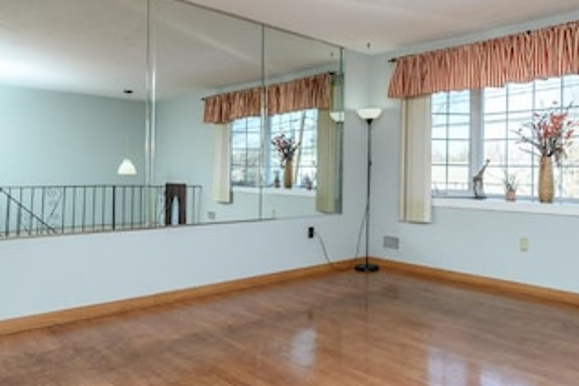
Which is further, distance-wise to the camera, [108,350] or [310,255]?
[310,255]

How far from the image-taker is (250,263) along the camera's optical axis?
191 inches

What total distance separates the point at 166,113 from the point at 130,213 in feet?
2.86

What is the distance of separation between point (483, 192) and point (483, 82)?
1113 mm

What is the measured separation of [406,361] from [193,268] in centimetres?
231

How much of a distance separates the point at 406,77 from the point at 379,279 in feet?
7.21

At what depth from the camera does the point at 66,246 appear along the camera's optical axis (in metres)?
3.91

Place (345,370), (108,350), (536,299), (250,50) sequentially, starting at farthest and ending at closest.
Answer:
(250,50) → (536,299) → (108,350) → (345,370)

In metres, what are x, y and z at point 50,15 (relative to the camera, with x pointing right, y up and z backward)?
(-1.67, 1.30, -3.86)

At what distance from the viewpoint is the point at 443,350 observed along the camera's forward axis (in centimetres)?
292

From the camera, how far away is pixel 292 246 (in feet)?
16.9

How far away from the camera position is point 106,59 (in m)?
4.21

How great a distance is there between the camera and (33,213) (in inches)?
149

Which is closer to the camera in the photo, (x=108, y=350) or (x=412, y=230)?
(x=108, y=350)

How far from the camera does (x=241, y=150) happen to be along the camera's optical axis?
477cm

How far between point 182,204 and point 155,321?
1.03 metres

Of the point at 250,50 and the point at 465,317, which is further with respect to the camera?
the point at 250,50

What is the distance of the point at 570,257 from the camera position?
3.77 meters

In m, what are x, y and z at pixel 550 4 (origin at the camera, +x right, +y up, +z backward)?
(2.18, 1.58, -3.60)

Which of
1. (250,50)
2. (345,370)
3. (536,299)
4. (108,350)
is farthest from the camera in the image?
(250,50)

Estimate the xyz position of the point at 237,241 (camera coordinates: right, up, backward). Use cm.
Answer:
(-44, -45, -477)

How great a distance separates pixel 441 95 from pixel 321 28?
4.85ft

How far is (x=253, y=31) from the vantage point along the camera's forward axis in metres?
4.80
